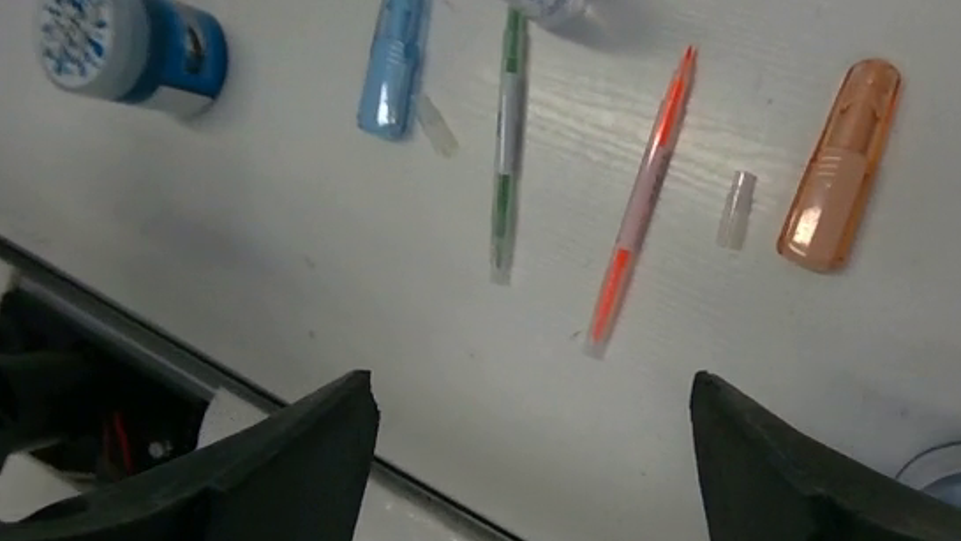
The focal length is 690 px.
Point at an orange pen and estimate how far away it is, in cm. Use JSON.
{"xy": [670, 117], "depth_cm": 30.6}
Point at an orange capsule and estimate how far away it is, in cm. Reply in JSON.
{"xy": [827, 210], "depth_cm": 27.5}
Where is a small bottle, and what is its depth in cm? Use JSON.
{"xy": [122, 43], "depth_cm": 34.6}
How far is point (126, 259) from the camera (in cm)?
44.8
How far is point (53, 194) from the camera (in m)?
0.47
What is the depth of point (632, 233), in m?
0.32
